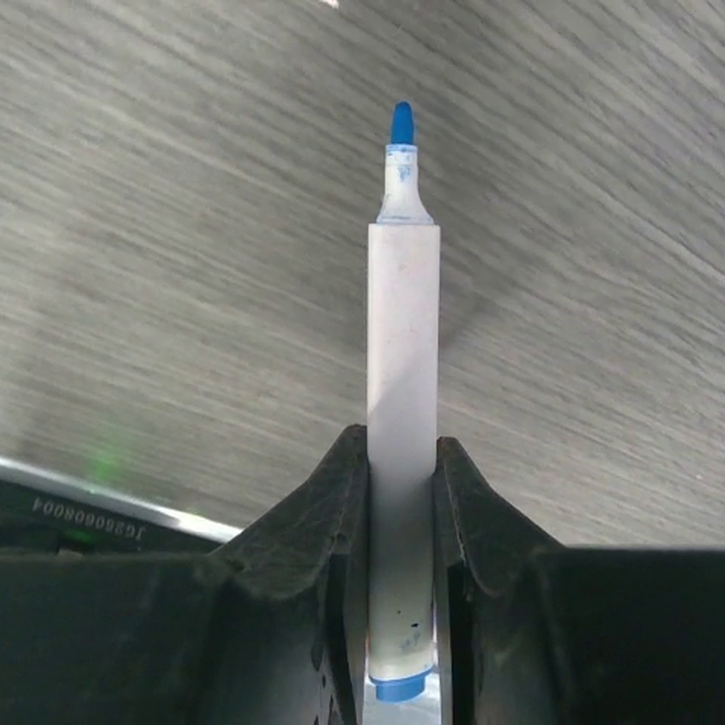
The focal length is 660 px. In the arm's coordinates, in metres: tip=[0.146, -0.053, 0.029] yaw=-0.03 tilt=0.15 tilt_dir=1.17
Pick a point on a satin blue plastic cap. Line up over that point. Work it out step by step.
Satin blue plastic cap: pixel (393, 691)
Going straight down, the gripper lands at: (402, 449)
Offset right in the picture ≈ -0.004 m
Offset up in the picture ≈ -0.009 m
Picture right, in the arm's axes = (cos(yaw), sin(yaw)) = (cos(-0.03), sin(-0.03)) = (1.000, -0.030)
Picture up, in the arm's axes = (-sin(yaw), cos(yaw)) = (0.030, 1.000)
Move = offset right × picture right + offset up × picture up = -0.004 × (1.000, -0.030) + (-0.009) × (0.030, 1.000) = (-0.004, -0.009) m
New position = tip + move = (0.146, -0.053) + (-0.004, -0.009) = (0.142, -0.062) m
Length of the move = √((-0.004)² + (-0.009)²) = 0.010 m
Lined up before moving (within 0.02 m)? 0.010 < 0.02, so yes
